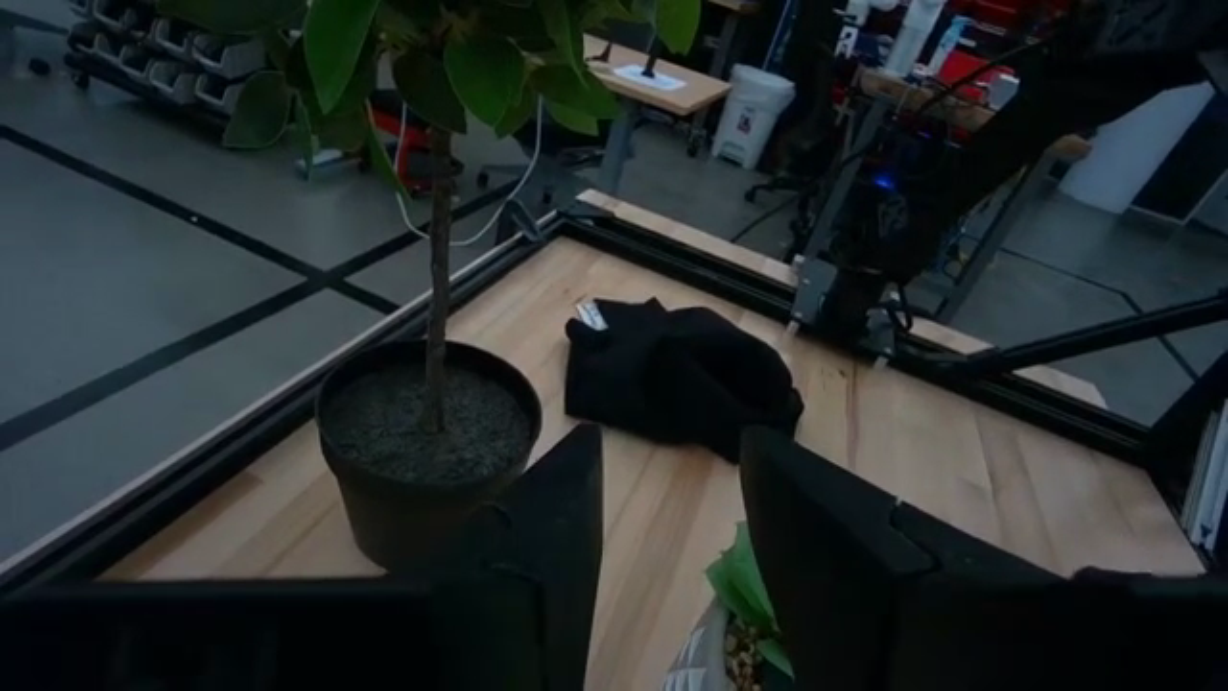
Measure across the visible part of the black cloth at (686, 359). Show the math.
True span ≈ 12.4 cm
Edges: (664, 442), (701, 307)
Apparent span = sqrt((701 - 664)^2 + (442 - 307)^2) = 140 px
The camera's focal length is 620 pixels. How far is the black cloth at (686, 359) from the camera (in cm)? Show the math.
Depth = focal length * true span / apparent span = 620 * 12.4 / 140 = 54.9 cm
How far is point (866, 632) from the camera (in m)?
0.063
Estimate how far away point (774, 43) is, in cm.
441.8
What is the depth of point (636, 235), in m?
0.834
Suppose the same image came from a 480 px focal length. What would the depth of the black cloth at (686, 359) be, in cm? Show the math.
Depth = focal length * true span / apparent span = 480 * 12.4 / 140 = 42.5 cm
